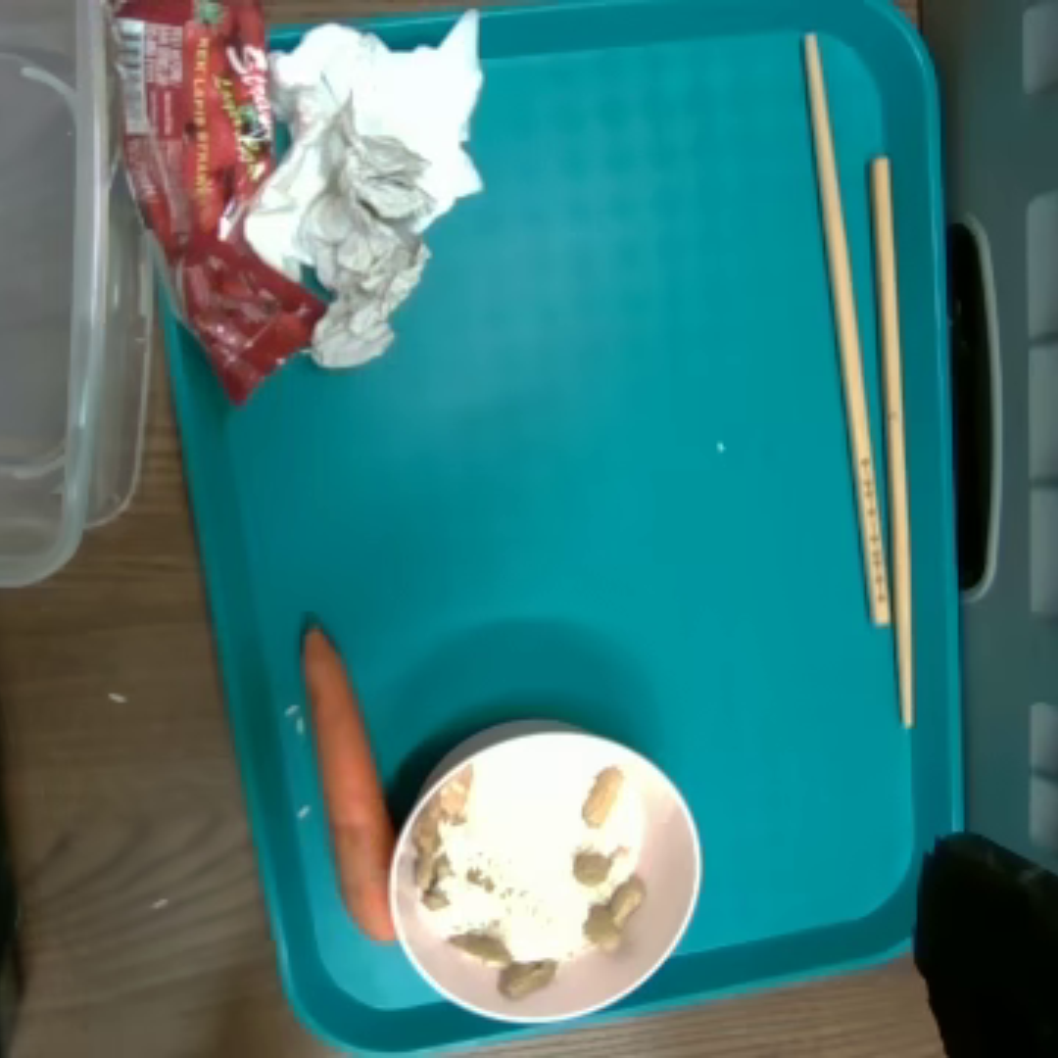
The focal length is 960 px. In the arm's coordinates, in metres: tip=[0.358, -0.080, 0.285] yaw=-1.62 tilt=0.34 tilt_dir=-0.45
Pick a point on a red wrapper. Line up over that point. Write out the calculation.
Red wrapper: at (192, 42)
Where the gripper would land: (363, 513)
Offset right in the image ≈ -0.056 m
Offset up in the image ≈ 0.160 m
Image right, in the arm's axes = (cos(yaw), sin(yaw)) = (cos(-1.62), sin(-1.62)) = (-0.049, -0.999)
Image up, in the arm's axes = (-sin(yaw), cos(yaw)) = (0.999, -0.049)
Move = offset right × image right + offset up × image up = -0.056 × (-0.049, -0.999) + 0.160 × (0.999, -0.049) = (0.163, 0.048) m
New position = tip + move = (0.358, -0.080) + (0.163, 0.048) = (0.521, -0.032) m
Length of the move = √(0.163² + 0.048²) = 0.170 m
Lined up to begin with (within 0.02 m)? 0.170 ≥ 0.02, so no
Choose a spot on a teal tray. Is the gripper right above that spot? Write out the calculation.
Teal tray: at (539, 501)
Where the gripper would land: (363, 513)
Offset right in the image ≈ 0.071 m
Offset up in the image ≈ 0.004 m
Image right, in the arm's axes = (cos(yaw), sin(yaw)) = (cos(-1.62), sin(-1.62)) = (-0.049, -0.999)
Image up, in the arm's axes = (-sin(yaw), cos(yaw)) = (0.999, -0.049)
Move = offset right × image right + offset up × image up = 0.071 × (-0.049, -0.999) + 0.004 × (0.999, -0.049) = (0.001, -0.071) m
New position = tip + move = (0.358, -0.080) + (0.001, -0.071) = (0.359, -0.151) m
Length of the move = √(0.001² + (-0.071)²) = 0.071 m
Lined up (within 0.02 m)? 0.071 ≥ 0.02, so no
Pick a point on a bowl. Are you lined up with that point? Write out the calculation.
Bowl: at (539, 747)
Where the gripper would land: (363, 513)
Offset right in the image ≈ 0.071 m
Offset up in the image ≈ -0.095 m
Image right, in the arm's axes = (cos(yaw), sin(yaw)) = (cos(-1.62), sin(-1.62)) = (-0.049, -0.999)
Image up, in the arm's axes = (-sin(yaw), cos(yaw)) = (0.999, -0.049)
Move = offset right × image right + offset up × image up = 0.071 × (-0.049, -0.999) + (-0.095) × (0.999, -0.049) = (-0.098, -0.066) m
New position = tip + move = (0.358, -0.080) + (-0.098, -0.066) = (0.260, -0.146) m
Length of the move = √((-0.098)² + (-0.066)²) = 0.118 m
Lined up (within 0.02 m)? 0.118 ≥ 0.02, so no
